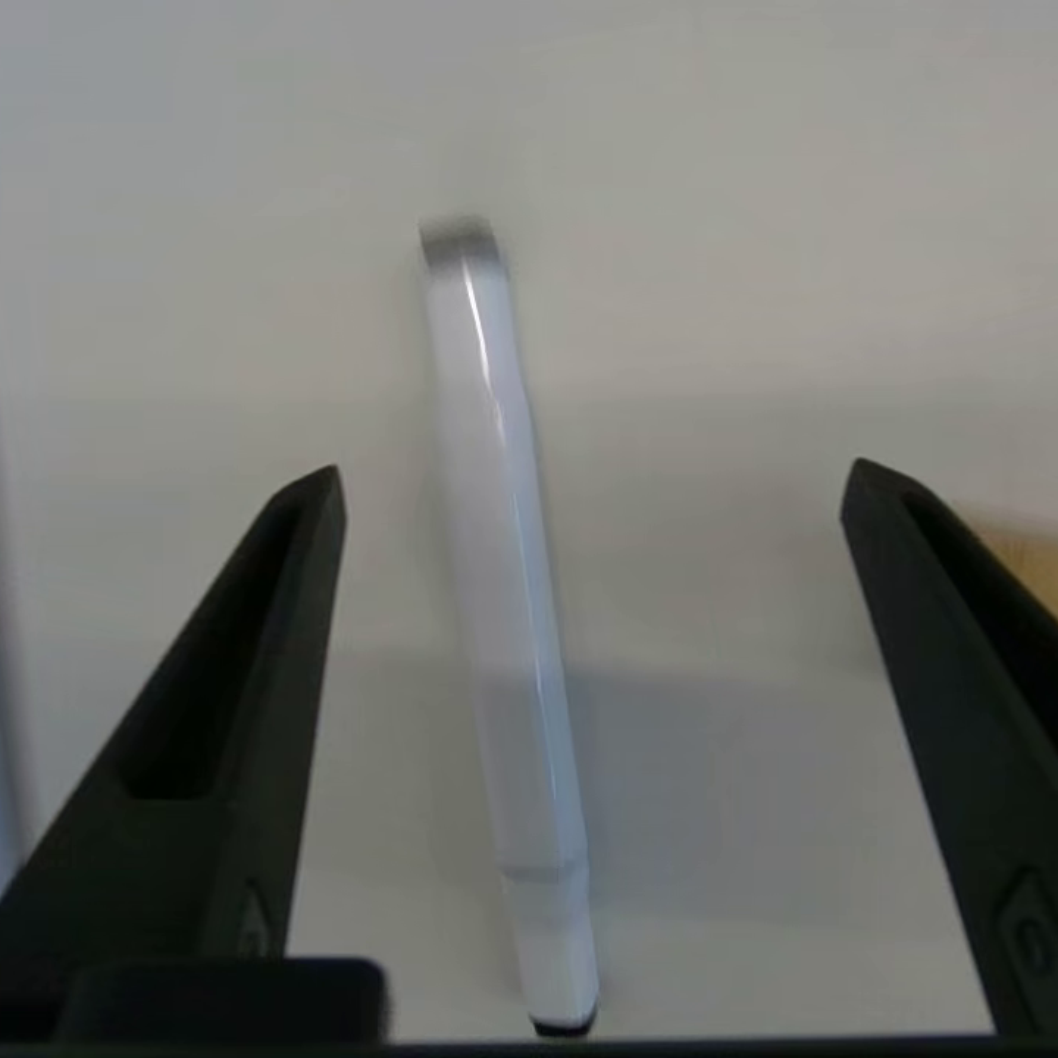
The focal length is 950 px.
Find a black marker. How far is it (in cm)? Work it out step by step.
Position in the image: (506, 616)
Endpoints: (463, 632), (557, 620)
Size in pixels = sqrt((557 - 463)**2 + (632 - 620)**2) = 95 px
True size ~ 1.8 cm
Depth = focal length * true size / size in pixels = 950 * 1.8 / 95 = 18.0 cm
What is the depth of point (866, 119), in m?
0.156
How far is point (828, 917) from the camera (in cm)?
17.9
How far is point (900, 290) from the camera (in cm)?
15.9
